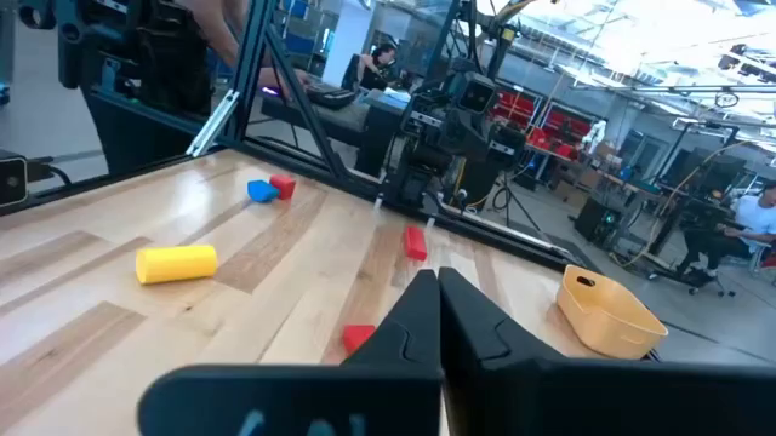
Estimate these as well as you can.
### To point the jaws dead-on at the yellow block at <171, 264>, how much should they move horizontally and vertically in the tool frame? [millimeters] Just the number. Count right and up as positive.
(-208, -102)

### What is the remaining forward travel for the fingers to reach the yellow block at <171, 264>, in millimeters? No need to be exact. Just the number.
214

